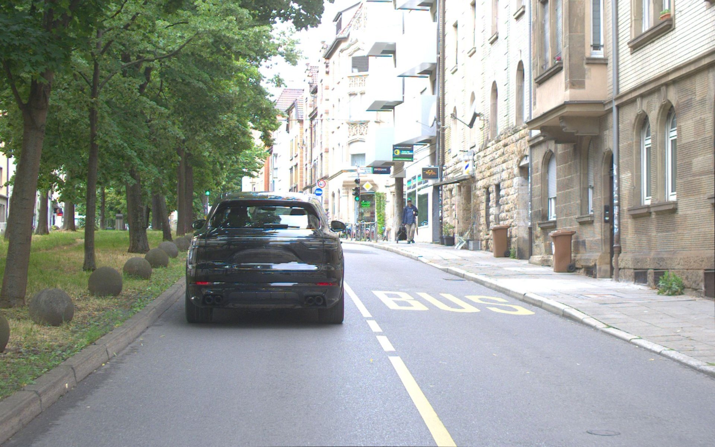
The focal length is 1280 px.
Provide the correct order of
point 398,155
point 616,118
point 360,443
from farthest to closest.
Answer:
point 398,155, point 616,118, point 360,443

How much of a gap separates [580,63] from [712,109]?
19.0 ft

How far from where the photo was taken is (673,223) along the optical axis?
22.3 meters

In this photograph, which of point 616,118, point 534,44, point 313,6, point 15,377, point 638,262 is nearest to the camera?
point 15,377

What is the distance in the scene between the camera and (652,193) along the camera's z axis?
23975 millimetres

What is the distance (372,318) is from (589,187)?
495 inches

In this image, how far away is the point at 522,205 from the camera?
36759 mm

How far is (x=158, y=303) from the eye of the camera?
17157mm

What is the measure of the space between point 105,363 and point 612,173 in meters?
16.8

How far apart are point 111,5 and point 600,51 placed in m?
12.6

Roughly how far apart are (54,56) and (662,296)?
435 inches

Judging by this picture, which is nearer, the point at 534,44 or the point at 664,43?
the point at 664,43

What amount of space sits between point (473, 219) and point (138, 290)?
1147 inches

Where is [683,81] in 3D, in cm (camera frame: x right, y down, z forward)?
(554, -231, 2151)

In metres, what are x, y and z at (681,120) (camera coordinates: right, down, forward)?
(5.74, -1.73, 22.44)

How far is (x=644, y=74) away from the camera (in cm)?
2408

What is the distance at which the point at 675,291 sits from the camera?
68.8ft

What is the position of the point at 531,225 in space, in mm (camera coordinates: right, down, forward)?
(4976, 182, 36002)

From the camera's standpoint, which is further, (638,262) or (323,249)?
(638,262)

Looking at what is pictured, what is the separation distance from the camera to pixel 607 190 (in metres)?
26.8

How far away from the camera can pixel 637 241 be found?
80.3 ft

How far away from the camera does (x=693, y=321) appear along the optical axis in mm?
16947

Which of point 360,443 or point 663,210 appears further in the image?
point 663,210
